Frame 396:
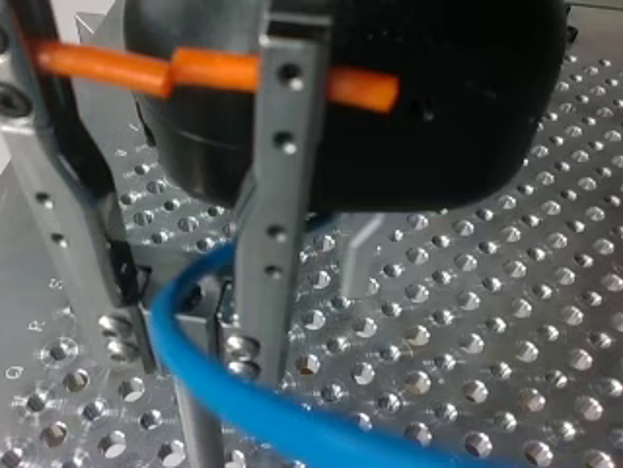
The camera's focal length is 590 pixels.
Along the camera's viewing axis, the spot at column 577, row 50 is 376 millimetres out.
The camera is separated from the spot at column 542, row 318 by 240 millimetres.
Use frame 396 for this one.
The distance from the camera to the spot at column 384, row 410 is 209 millimetres.
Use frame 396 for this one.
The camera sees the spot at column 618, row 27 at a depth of 396 millimetres.
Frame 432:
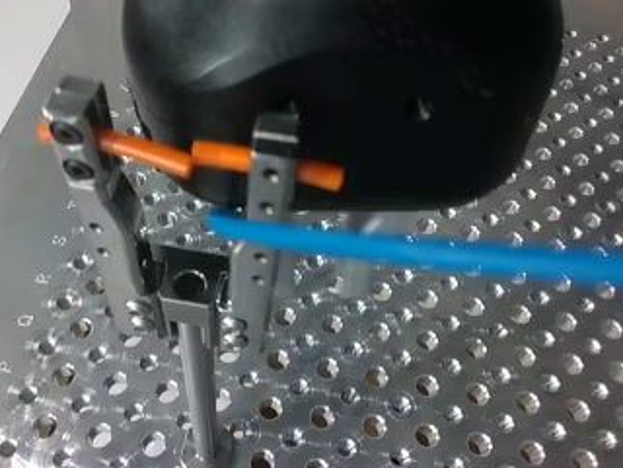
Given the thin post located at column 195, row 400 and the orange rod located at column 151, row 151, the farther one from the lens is the thin post.
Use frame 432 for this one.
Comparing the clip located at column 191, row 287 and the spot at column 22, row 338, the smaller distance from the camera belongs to the clip located at column 191, row 287.
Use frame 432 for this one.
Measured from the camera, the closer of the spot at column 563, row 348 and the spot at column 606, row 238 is the spot at column 563, row 348.
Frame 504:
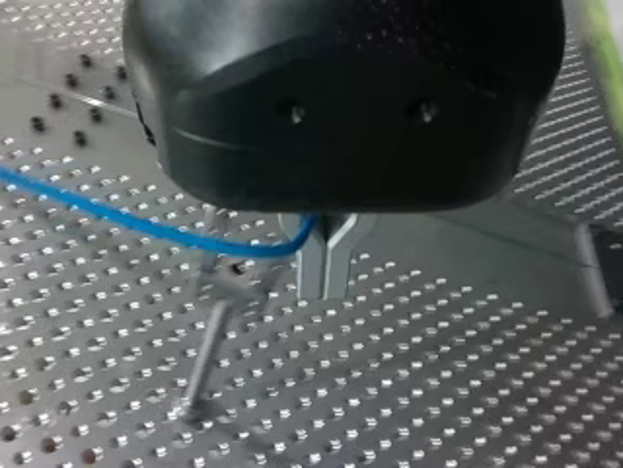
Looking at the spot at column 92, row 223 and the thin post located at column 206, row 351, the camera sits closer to the thin post located at column 206, row 351.
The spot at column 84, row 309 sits 334 millimetres from the camera.
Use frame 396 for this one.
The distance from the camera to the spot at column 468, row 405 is 213 millimetres.
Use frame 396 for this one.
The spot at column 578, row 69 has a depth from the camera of 361 millimetres.
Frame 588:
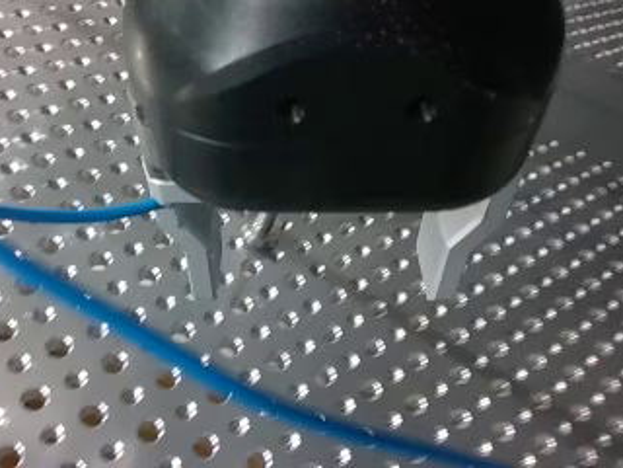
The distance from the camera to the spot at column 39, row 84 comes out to 279 millimetres.
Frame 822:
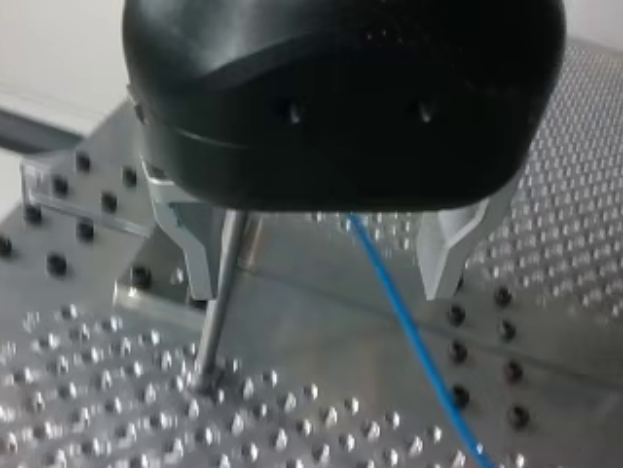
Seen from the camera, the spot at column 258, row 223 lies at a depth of 368 millimetres.
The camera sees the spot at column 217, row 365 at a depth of 275 millimetres.
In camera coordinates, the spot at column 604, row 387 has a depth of 336 millimetres.
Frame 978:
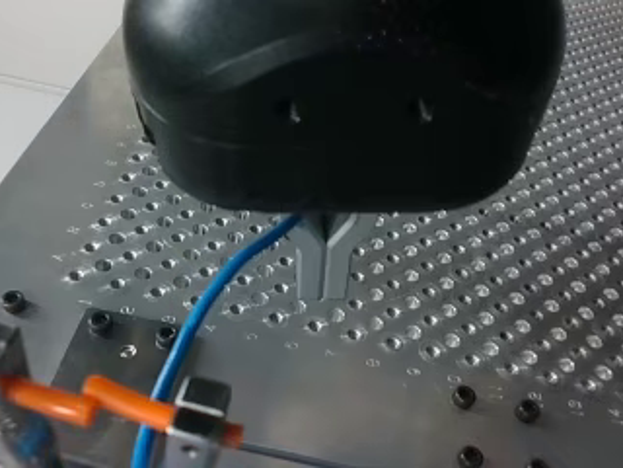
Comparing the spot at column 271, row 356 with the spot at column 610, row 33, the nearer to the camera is the spot at column 271, row 356.
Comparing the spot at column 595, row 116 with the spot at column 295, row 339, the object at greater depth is the spot at column 595, row 116.
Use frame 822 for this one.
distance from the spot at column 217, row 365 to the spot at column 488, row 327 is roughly 164 millimetres
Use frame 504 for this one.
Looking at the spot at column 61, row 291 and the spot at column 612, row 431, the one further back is the spot at column 612, row 431.
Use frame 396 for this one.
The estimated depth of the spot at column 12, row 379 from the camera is 205 millimetres.
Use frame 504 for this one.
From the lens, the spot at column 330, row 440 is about 327 millimetres away.
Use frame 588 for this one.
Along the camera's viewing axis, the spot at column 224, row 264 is 252 millimetres out.
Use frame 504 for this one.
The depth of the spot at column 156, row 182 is 418 millimetres.
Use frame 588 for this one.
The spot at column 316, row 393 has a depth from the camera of 231 millimetres.
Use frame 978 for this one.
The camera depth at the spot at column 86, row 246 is 303 millimetres.
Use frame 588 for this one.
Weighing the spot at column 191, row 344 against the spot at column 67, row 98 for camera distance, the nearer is the spot at column 191, row 344.
